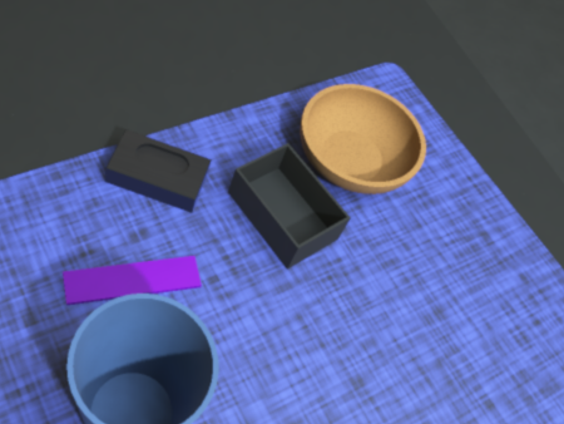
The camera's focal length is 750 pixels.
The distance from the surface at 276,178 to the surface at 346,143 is 7.6 cm.
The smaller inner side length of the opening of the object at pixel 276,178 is 4.8 cm.
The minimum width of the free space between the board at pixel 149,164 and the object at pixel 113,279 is 3.8 cm.
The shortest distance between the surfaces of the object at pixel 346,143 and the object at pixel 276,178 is 1.1 cm.
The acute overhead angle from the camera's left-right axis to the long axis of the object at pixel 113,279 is 16 deg.
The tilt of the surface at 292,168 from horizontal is 90 deg.
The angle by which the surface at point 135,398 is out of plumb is 90 deg.
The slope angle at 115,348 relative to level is 82 deg.
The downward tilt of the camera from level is 55 deg.
